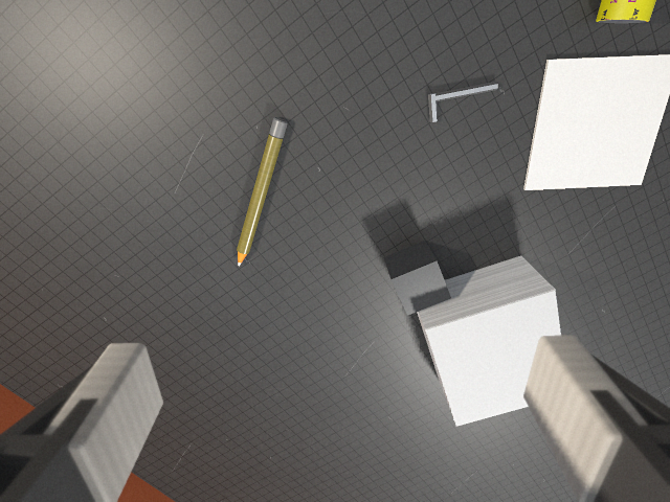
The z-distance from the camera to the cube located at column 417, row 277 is 350 mm.
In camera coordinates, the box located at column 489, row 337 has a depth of 356 mm.
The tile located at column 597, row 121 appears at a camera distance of 336 mm.
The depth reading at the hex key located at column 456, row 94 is 319 mm.
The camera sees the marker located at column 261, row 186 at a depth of 340 mm.
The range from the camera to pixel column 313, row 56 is 308 mm.
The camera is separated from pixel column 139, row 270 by 383 mm.
